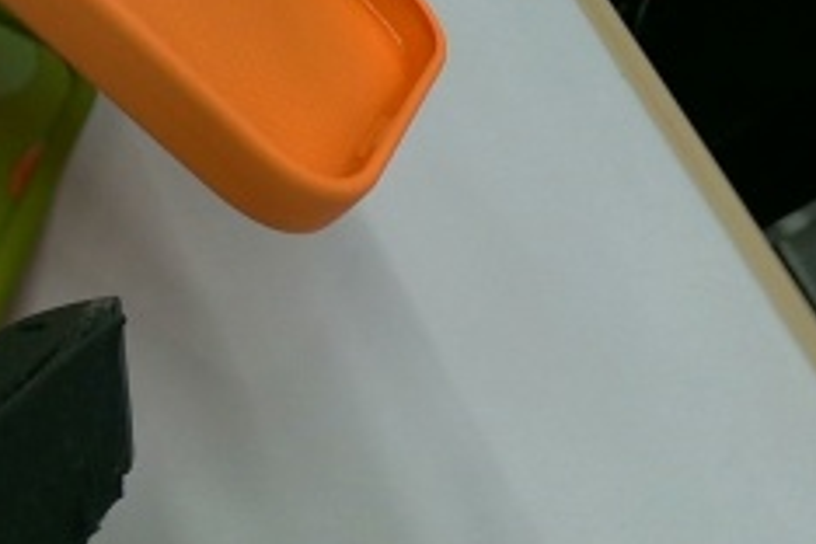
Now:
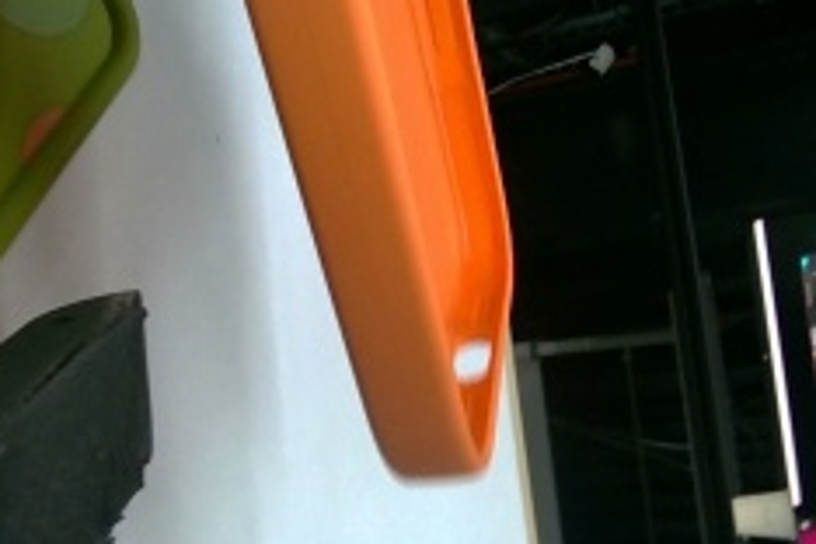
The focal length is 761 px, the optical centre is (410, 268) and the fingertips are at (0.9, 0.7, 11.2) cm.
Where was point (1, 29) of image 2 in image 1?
out of view
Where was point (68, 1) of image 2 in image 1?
[20, 60]
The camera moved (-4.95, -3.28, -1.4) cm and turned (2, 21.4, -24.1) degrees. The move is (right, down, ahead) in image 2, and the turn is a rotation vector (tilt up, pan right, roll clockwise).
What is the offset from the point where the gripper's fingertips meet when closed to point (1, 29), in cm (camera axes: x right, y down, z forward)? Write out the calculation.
Match in image 1: out of view, so can't triangulate
Depth ≈ 12.7 cm
Right of the camera = (x - centre x) × depth / focal length = (1 - 410) × 12.7 / 761 = -6.8 cm
Down from the camera = (y - centre y) × depth / focal length = (29 - 268) × 12.7 / 761 = -4.0 cm
Offset = (right, down, depth) - fingertips = (-6.8, -4.0, 12.7) - (0.9, 0.7, 11.2) = (-7.7, -4.7, 1.5) cm
Is that point where the fingertips would close? no
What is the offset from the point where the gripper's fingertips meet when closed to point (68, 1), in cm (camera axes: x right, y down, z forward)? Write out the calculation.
Match in image 1: (20, 60)
Lens distortion: small
With the camera's turn undone = (20, 60) rotated by (-2, -21.4, 24.1) degrees = (-258, -218)
Disparity in x = -258 - 68 = -326 px
Pixels from centre = -258 - 410 = -668 px
Depth = (focal length × move right - pixels from centre × move ahead) / disparity = (761 × (-4.95) - (-668) × (-1.4)) / (-326) = (-3766.95 - 935.2) / (-326) = -4702.15 / (-326) = 14.4 cm
Right of the camera = (x - centre x) × depth / focal length = (68 - 410) × 14.4 / 761 = -6.5 cm
Down from the camera = (y - centre y) × depth / focal length = (1 - 268) × 14.4 / 761 = -5.1 cm
Offset = (right, down, depth) - fingertips = (-6.5, -5.1, 14.4) - (0.9, 0.7, 11.2) = (-7.4, -5.8, 3.2) cm
Is that point where the fingertips would close? no
